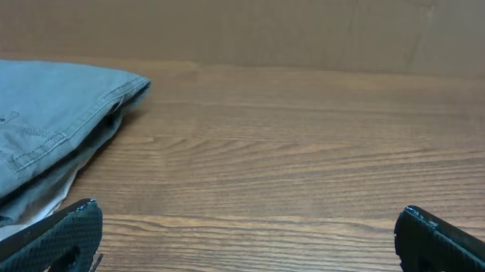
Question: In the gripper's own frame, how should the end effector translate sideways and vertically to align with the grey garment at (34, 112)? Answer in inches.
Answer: 8.3 inches to the left / 2.5 inches down

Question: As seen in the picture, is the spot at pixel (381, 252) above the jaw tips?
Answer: no

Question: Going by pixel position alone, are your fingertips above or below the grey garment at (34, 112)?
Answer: below

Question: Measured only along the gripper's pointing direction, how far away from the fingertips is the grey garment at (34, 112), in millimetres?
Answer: 196 millimetres

